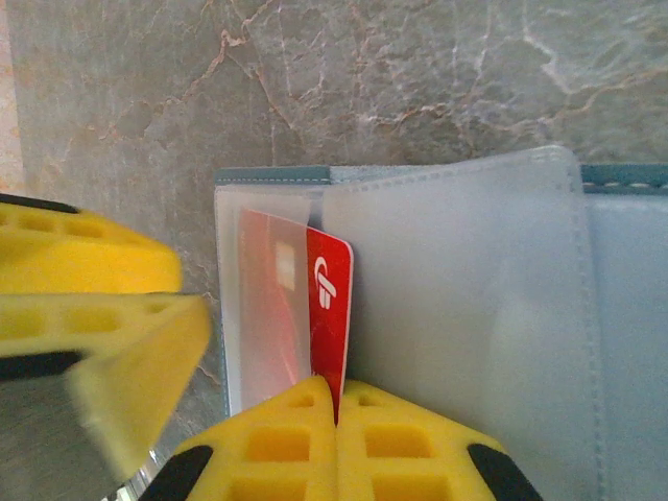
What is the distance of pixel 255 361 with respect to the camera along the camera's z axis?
0.14 m

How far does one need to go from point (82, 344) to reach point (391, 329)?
6.1 cm

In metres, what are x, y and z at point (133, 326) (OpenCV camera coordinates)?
(-0.044, 0.017, 0.087)

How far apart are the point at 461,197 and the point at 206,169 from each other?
0.339 feet

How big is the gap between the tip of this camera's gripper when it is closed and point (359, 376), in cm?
0.7

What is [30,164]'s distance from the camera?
0.43 meters

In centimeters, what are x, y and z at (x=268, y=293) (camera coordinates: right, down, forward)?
(-2.1, 1.4, 12.3)

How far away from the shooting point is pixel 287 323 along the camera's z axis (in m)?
0.11

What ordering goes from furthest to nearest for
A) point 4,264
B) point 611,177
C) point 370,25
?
point 4,264 > point 370,25 > point 611,177

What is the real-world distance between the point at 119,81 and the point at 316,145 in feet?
0.51

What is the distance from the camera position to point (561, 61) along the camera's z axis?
2.43 inches

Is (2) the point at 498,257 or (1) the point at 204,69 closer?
(2) the point at 498,257

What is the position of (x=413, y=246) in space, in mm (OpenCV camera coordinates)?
(15, 0, 83)

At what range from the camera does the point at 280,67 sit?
110mm

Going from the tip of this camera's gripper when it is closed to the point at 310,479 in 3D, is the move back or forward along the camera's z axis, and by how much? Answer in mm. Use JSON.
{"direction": "back", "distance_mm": 37}

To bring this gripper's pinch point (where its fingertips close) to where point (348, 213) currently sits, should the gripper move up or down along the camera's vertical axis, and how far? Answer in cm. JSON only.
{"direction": "up", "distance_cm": 4.3}

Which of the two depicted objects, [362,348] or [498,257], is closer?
[498,257]

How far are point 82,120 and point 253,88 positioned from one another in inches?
7.87

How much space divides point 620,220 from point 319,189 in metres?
0.06

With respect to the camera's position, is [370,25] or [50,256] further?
[50,256]

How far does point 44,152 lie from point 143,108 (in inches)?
10.15

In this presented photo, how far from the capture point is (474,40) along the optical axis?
0.07 metres

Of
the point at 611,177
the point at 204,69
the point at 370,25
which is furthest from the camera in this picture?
the point at 204,69

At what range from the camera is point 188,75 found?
14.8 cm

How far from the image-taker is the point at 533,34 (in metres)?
0.06

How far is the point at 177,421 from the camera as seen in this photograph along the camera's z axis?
20.8 centimetres

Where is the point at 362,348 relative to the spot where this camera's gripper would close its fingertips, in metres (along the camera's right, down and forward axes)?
(0.005, -0.012, 0.001)
